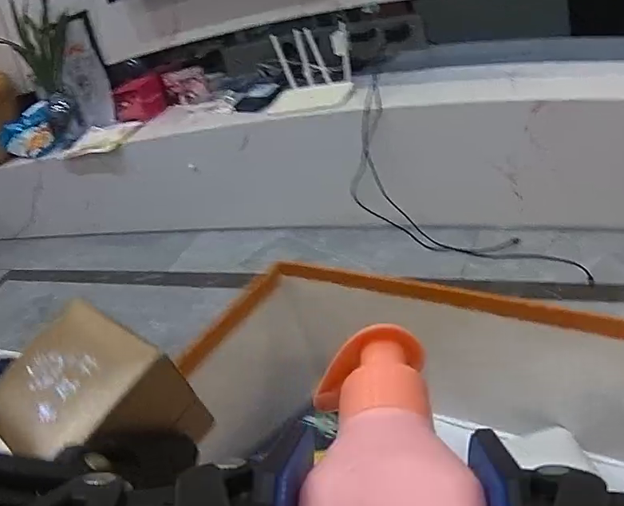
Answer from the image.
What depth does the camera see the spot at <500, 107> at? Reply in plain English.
The spot at <500, 107> lies at roughly 112.4 cm from the camera.
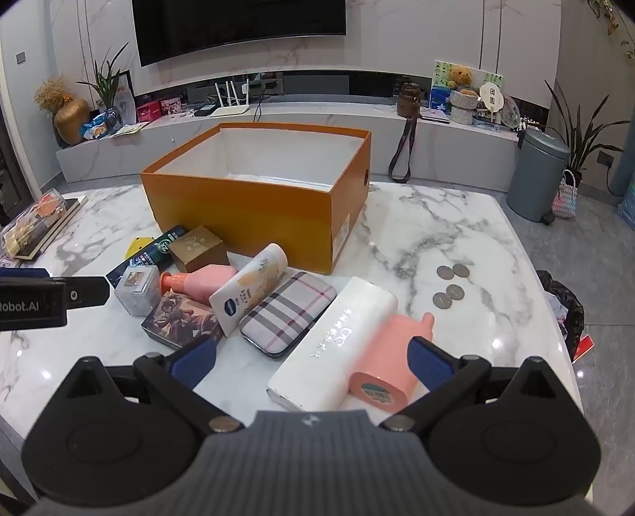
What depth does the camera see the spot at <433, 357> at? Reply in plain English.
The spot at <433, 357> lies at roughly 10.6 cm from the camera.
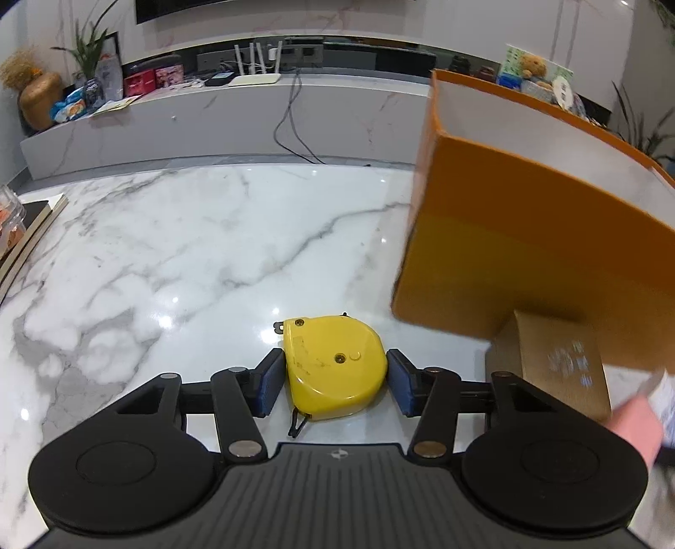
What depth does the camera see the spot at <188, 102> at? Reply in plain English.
The spot at <188, 102> lies at roughly 99.8 cm from the camera.
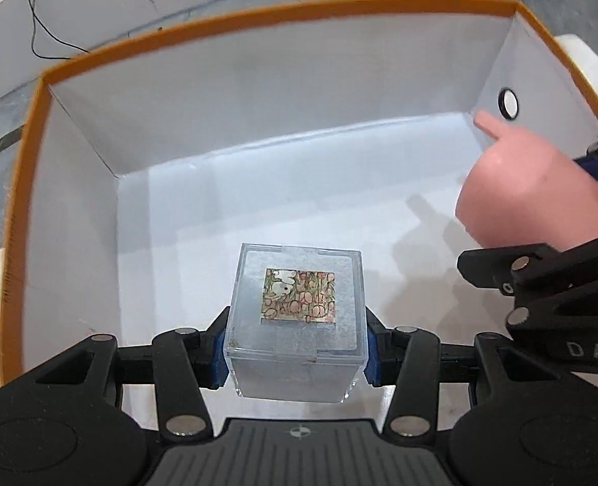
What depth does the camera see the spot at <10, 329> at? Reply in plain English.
The spot at <10, 329> lies at roughly 11.8 cm from the camera.
